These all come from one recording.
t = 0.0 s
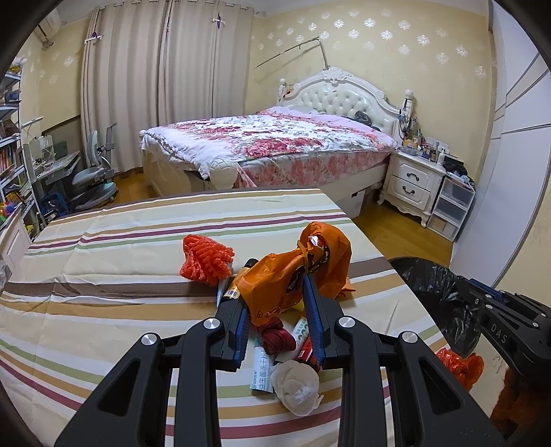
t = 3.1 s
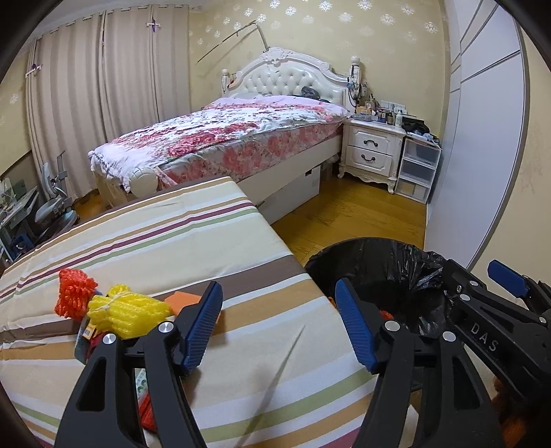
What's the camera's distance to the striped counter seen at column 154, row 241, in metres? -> 0.25
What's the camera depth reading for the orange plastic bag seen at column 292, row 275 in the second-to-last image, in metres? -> 0.11
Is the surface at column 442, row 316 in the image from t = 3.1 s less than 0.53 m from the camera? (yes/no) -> yes
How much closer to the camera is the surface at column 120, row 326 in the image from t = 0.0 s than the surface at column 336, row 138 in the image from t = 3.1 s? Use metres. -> 1.42
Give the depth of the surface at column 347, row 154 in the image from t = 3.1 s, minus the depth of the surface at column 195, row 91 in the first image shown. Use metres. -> -0.60
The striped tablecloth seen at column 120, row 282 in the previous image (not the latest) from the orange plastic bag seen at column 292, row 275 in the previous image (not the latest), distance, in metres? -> 0.26
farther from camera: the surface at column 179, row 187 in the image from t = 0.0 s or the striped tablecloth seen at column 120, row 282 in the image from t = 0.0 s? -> surface at column 179, row 187 in the image from t = 0.0 s
